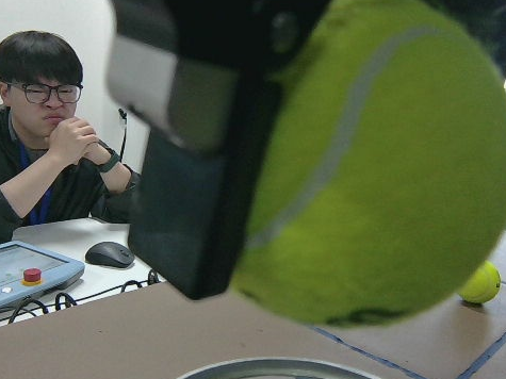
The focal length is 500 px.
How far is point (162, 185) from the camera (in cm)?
9.2
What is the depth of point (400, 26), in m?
0.085
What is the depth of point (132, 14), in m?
0.072
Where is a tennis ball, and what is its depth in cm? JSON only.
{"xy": [385, 196], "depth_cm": 8.3}
